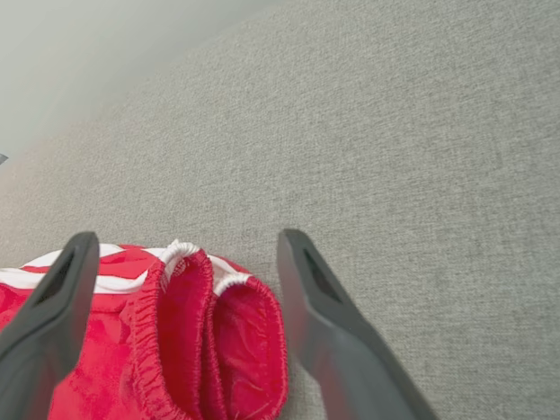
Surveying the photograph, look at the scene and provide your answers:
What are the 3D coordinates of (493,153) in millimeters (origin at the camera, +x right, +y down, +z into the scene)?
(94, -26, 223)

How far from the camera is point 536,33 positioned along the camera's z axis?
0.244 meters

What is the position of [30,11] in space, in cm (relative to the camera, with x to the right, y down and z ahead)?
(-42.7, -34.6, 68.9)

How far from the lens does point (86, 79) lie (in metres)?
0.825

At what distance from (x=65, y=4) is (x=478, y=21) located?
2.192ft

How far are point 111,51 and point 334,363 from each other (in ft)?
2.690

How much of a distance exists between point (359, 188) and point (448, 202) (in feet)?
0.144

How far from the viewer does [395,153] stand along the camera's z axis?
24.8 cm

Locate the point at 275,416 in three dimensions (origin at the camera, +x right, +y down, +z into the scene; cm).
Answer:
(-0.2, 9.1, 19.9)

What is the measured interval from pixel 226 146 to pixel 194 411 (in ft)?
0.623

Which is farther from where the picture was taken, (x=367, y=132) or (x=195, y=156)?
(x=195, y=156)

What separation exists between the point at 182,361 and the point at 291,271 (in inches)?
4.82

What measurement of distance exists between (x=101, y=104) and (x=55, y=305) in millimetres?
501

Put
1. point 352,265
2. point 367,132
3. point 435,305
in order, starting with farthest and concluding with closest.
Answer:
1. point 367,132
2. point 352,265
3. point 435,305

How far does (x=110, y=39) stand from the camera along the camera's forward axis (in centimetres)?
74.1

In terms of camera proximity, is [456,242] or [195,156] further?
[195,156]

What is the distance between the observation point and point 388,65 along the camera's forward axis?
0.281 meters

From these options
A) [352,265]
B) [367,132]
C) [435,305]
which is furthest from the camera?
[367,132]

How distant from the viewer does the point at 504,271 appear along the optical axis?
0.649ft

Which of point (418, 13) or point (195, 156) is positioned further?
point (195, 156)

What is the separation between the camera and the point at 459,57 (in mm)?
259

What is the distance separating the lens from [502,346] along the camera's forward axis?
186 mm

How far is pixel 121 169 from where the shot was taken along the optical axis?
38.7cm
